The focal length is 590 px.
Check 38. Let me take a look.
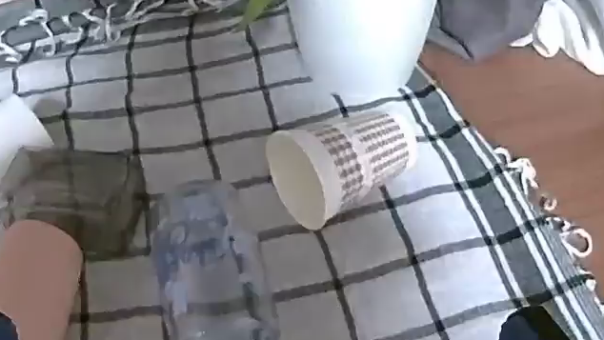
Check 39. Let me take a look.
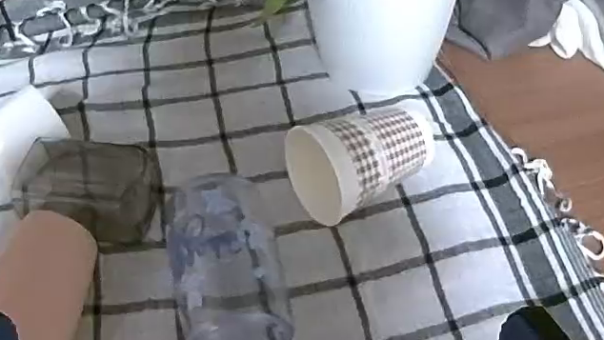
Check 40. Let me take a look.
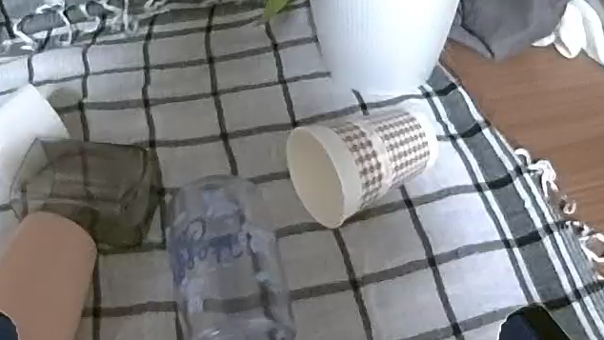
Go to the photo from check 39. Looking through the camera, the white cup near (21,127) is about 0.440 m away.
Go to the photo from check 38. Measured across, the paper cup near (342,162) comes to 0.061 m.
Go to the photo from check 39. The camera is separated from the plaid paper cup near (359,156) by 0.389 m.
